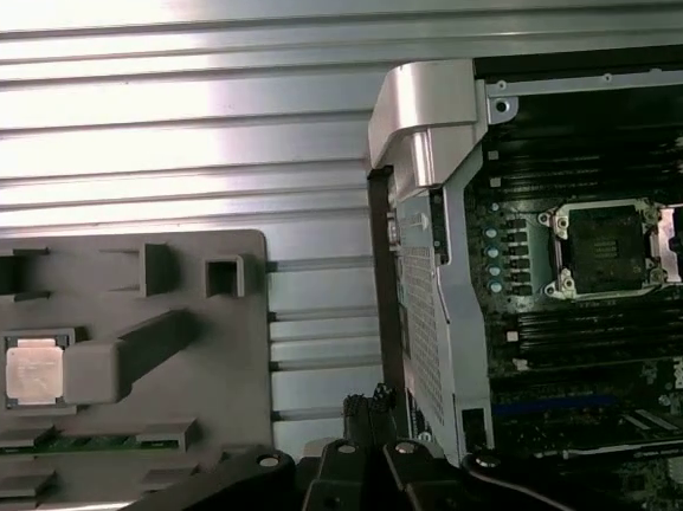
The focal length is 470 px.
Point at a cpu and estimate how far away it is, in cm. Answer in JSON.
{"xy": [34, 370], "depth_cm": 35.0}
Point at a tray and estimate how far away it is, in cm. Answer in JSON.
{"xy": [221, 357], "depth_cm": 36.8}
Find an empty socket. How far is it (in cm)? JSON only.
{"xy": [607, 247], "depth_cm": 36.1}
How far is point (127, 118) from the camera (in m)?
0.38
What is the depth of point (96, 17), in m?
0.38
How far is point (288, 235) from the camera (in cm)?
37.8
